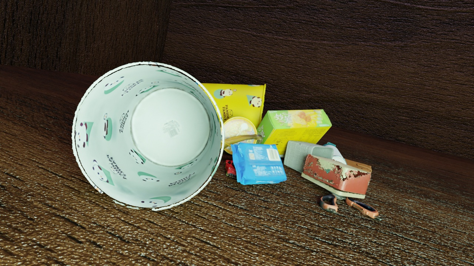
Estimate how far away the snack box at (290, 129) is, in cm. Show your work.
Edges: (257, 128), (331, 126)
Physical size ≈ 23.3 cm
Apparent size = √((331 − 257)² + (128 − 126)²) = 74 px
Focal length ≈ 340 px
Depth = focal length × physical size ÷ apparent size = 340 × 23.3 ÷ 74 = 107.1 cm
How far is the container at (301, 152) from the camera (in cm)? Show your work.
Edges: (286, 149), (332, 158)
Physical size ≈ 13.9 cm
Apparent size = √((332 − 286)² + (158 − 149)²) = 47 px
Depth = focal length × physical size ÷ apparent size = 340 × 13.9 ÷ 47 = 100.6 cm
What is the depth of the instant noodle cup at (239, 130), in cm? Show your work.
Edges: (232, 117), (232, 154)
Physical size ≈ 11.7 cm
Apparent size = 154 − 117 = 37 px
Depth = focal length × physical size ÷ apparent size = 340 × 11.7 ÷ 37 = 107.5 cm
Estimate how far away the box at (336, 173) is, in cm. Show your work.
Edges: (303, 166), (369, 183)
Physical size ≈ 16.8 cm
Apparent size = √((369 − 303)² + (183 − 166)²) = 68 px
Depth = focal length × physical size ÷ apparent size = 340 × 16.8 ÷ 68 = 84.0 cm
